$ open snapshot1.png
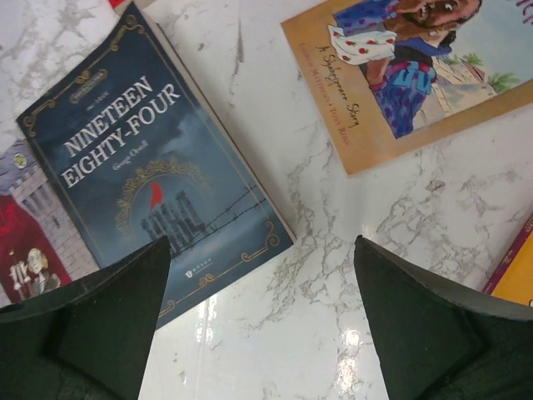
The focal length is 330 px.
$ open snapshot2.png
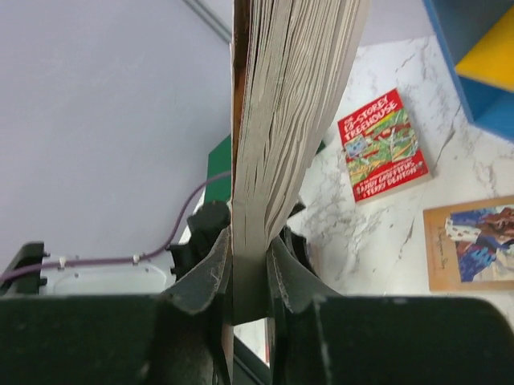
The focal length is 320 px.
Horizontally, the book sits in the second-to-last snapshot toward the left.
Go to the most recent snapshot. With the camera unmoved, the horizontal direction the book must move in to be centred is left.
